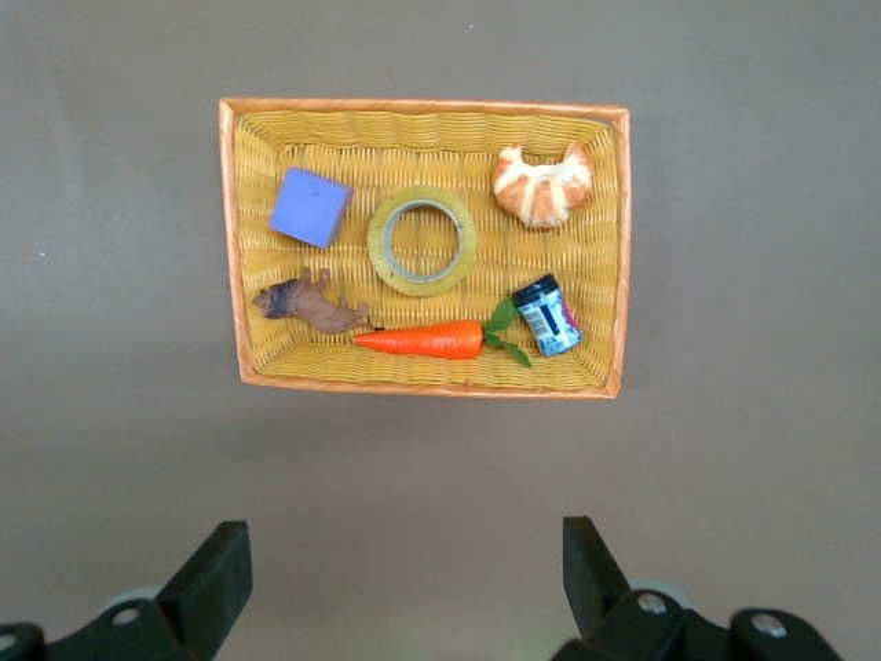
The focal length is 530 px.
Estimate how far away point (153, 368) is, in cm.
62.6
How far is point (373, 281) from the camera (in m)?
0.598
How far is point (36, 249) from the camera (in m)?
0.609
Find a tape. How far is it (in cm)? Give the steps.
Pixel: (410, 282)
Endpoints: (422, 186), (422, 296)
Apparent span = 296 − 186 = 110 px
Physical span ≈ 11.2 cm
Depth = focal length × physical span ÷ apparent span = 530 × 11.2 ÷ 110 = 54.0 cm
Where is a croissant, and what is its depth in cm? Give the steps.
Pixel: (540, 193)
Endpoints: (493, 188), (591, 183)
Apparent span = √((591 − 493)² + (188 − 183)²) = 98 px
Physical span ≈ 9.7 cm
Depth = focal length × physical span ÷ apparent span = 530 × 9.7 ÷ 98 = 52.5 cm
